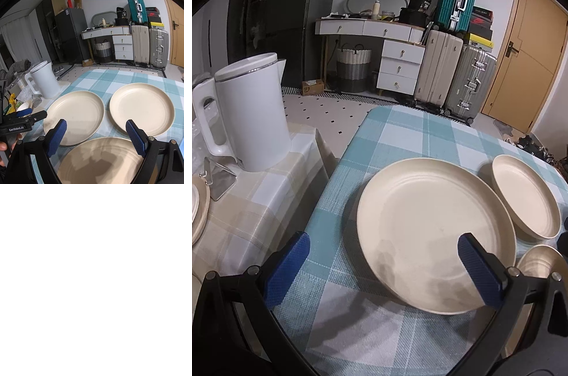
The distance between the lens and the white kettle @ <249, 116> is 26.8 cm.
Relative to the camera, the spot at <451, 258> sits at a depth of 18.8 cm.
The beige checked side table @ <252, 202> is at a depth of 29.9 cm.
From where the picture was taken, the blue checked tablecloth @ <411, 136> is about 35.1 cm away.
Comparing the spot at <514, 254> with the spot at <420, 82>, the nearer to the camera is the spot at <514, 254>.
From the camera, the spot at <432, 93> is more distant than the spot at <295, 301> by 142.6 cm.
In the real scene, the blue checked tablecloth @ <411, 136> and the spot at <295, 301> are separated by 34.3 cm, point to point.
